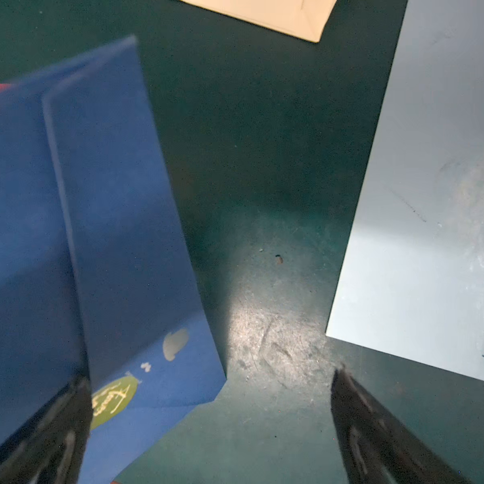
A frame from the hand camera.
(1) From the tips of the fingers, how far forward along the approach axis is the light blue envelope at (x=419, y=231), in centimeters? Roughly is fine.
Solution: 9 cm
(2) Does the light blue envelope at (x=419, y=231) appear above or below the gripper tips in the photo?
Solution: above
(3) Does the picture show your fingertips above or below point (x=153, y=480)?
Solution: above
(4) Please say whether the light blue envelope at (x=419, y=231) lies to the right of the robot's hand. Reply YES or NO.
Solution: YES
